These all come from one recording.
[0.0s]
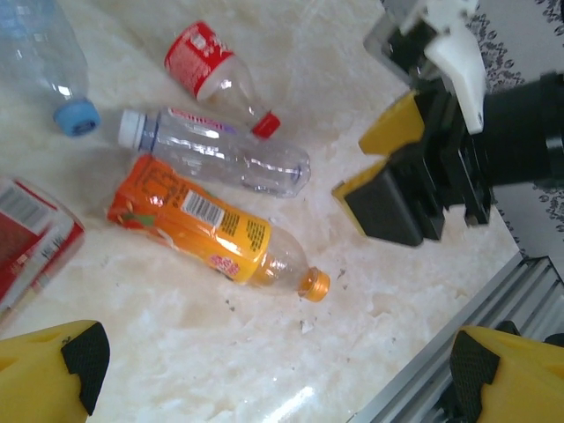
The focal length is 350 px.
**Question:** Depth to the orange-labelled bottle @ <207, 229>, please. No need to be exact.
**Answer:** 273 mm.

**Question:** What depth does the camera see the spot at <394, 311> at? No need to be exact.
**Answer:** 417 mm.

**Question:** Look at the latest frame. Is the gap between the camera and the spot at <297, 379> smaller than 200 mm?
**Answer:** No.

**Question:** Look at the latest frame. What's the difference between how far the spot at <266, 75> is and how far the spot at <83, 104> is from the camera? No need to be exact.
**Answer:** 169 mm.

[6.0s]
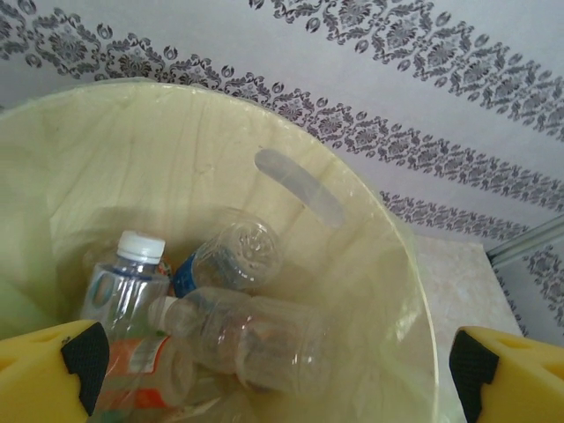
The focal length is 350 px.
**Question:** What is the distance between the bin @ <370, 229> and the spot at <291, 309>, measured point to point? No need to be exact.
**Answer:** 87 mm.

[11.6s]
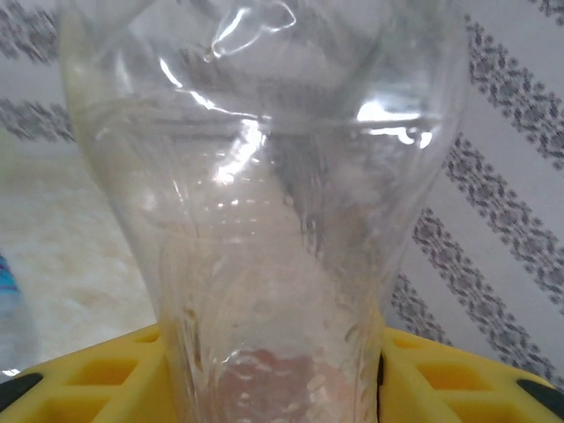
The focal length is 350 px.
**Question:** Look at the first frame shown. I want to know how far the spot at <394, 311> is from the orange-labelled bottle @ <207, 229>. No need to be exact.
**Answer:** 266 mm.

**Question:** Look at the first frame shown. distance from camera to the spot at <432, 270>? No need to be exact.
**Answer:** 473 mm.

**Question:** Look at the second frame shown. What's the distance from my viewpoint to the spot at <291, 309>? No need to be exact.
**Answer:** 272 mm.

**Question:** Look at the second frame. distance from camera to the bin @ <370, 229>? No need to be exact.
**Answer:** 254 mm.

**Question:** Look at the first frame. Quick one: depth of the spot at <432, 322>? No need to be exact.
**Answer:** 441 mm.

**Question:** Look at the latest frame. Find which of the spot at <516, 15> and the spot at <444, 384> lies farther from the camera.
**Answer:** The spot at <516, 15>.

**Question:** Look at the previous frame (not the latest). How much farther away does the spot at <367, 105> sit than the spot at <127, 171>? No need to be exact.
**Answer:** 169 mm.

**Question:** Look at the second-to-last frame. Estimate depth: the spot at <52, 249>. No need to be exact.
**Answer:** 258 mm.

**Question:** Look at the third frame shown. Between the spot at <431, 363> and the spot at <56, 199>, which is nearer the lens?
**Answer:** The spot at <431, 363>.

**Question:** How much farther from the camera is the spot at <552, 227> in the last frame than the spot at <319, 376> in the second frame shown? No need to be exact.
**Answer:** 312 mm.

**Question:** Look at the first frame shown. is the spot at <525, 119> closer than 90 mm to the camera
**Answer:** No.

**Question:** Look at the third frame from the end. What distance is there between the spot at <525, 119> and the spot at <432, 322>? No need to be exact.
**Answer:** 330 mm.

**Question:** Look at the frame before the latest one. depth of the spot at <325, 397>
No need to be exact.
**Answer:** 264 mm.

